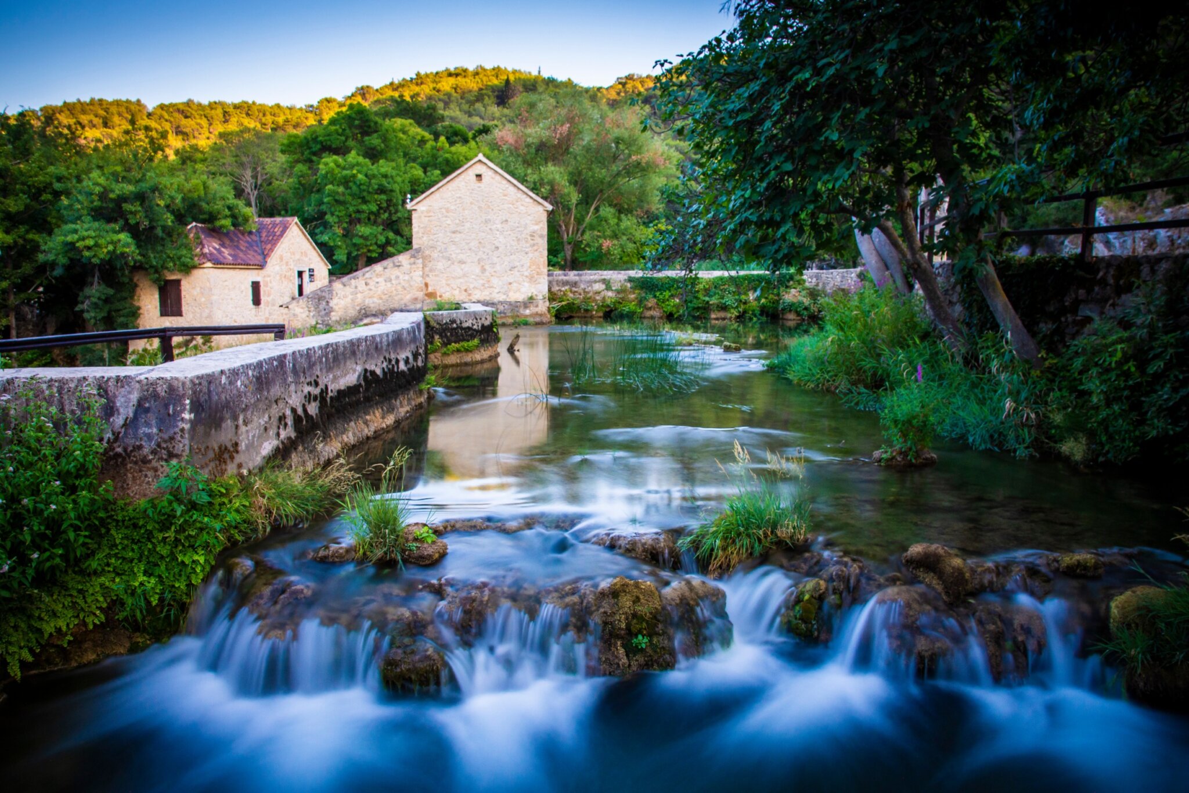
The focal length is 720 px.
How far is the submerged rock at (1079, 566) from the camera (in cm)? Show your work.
Opposite edges: (1049, 562), (1103, 562)
Physical span ≈ 31.6 cm
Span in pixels = 1103 − 1049 = 54 px
Distance from the camera = focal length × physical span / span in pixels = 720 × 31.6 / 54 = 421.3 cm
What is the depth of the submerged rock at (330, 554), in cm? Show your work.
Opposite edges: (311, 553), (355, 555)
Physical span ≈ 27.3 cm
Span in pixels = √((355 − 311)² + (555 − 553)²) = 44 px
Distance from the camera = focal length × physical span / span in pixels = 720 × 27.3 / 44 = 446.7 cm
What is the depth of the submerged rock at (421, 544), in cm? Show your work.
Opposite edges: (404, 544), (447, 544)
Physical span ≈ 27.1 cm
Span in pixels = 447 − 404 = 43 px
Distance from the camera = focal length × physical span / span in pixels = 720 × 27.1 / 43 = 453.8 cm
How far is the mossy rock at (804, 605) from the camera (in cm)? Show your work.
Opposite edges: (810, 578), (810, 640)
Physical span ≈ 35.6 cm
Span in pixels = 640 − 578 = 62 px
Distance from the camera = focal length × physical span / span in pixels = 720 × 35.6 / 62 = 413.4 cm
